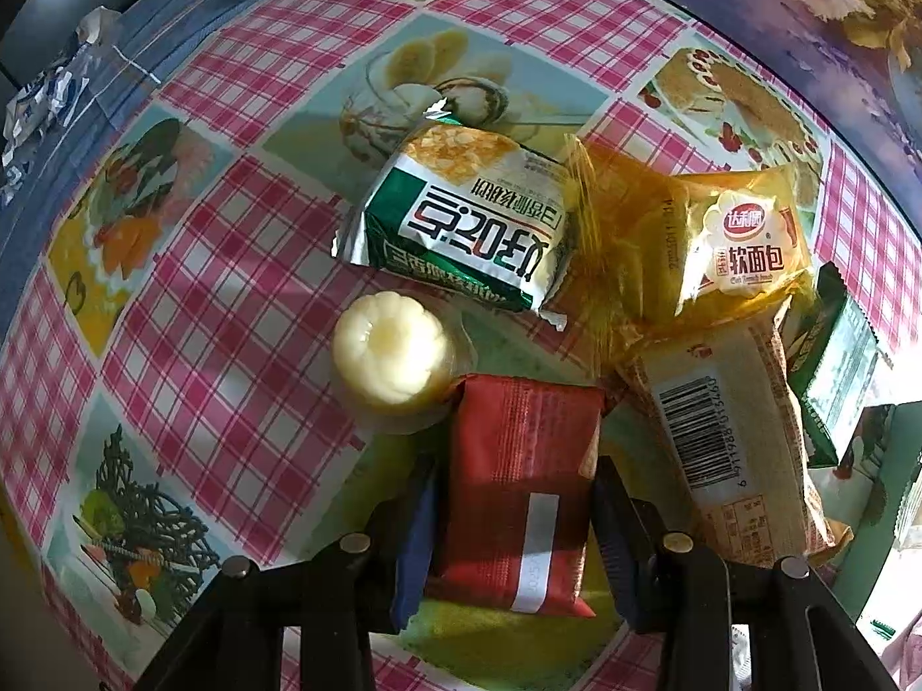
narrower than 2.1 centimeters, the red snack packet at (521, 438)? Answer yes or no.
no

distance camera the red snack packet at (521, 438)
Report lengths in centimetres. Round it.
about 11 centimeters

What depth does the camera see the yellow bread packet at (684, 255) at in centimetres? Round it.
about 11 centimeters

